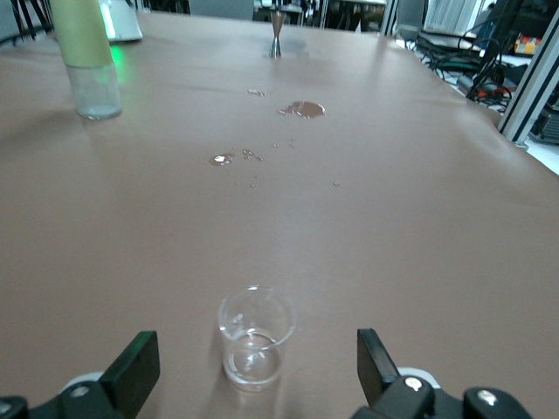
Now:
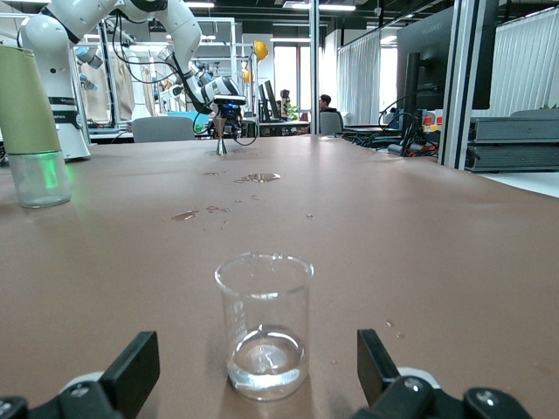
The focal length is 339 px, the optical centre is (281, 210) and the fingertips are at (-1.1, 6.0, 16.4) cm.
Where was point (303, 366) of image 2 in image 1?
[278, 370]
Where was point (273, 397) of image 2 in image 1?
[251, 390]
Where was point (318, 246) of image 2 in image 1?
[334, 228]
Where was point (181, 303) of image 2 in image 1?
[200, 277]
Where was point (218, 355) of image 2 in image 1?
[220, 340]
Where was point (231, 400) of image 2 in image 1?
[222, 383]
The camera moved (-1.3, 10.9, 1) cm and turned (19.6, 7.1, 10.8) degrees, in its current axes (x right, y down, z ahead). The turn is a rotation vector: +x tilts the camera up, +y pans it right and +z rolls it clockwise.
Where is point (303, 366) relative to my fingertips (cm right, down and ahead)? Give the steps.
In image 1: (278, 370)
Lens distortion: small
With the camera's turn undone = (278, 370) rotated by (-19.6, -7.1, -10.8) degrees = (281, 549)
Shift in y = 549 - 366 = 183 px
Pixels from centre = 549 - 210 = 339 px
Depth = (focal length * move down - pixels from centre * move ahead) / shift = (339 * 10.9 - 339 * 1) / 183 = (3695.1 - 339) / 183 = 3356.1 / 183 = 18.3 cm
Right of the camera = (x - centre x) * depth / focal length = (303 - 281) * 18.3 / 339 = 1.2 cm
Down from the camera = (y - centre y) * depth / focal length = (366 - 210) * 18.3 / 339 = 8.4 cm
From the fingertips = (right, down, depth) - fingertips = (1.2, 8.4, 18.3) - (-1.1, 6.0, 16.4) = (2.3, 2.4, 1.9) cm
Between the fingers? no
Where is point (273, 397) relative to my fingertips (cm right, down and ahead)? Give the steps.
In image 1: (251, 390)
Lens distortion: small
With the camera's turn undone = (251, 390) rotated by (-19.6, -7.1, -10.8) degrees = (251, 594)
Shift in y = 594 - 397 = 197 px
Pixels from centre = 594 - 210 = 384 px
Depth = (focal length * move down - pixels from centre * move ahead) / shift = (339 * 10.9 - 384 * 1) / 197 = (3695.1 - 384) / 197 = 3311.1 / 197 = 16.8 cm
Right of the camera = (x - centre x) * depth / focal length = (273 - 281) * 16.8 / 339 = -0.4 cm
Down from the camera = (y - centre y) * depth / focal length = (397 - 210) * 16.8 / 339 = 9.3 cm
From the fingertips = (right, down, depth) - fingertips = (-0.4, 9.3, 16.8) - (-1.1, 6.0, 16.4) = (0.7, 3.3, 0.4) cm
Between the fingers? no
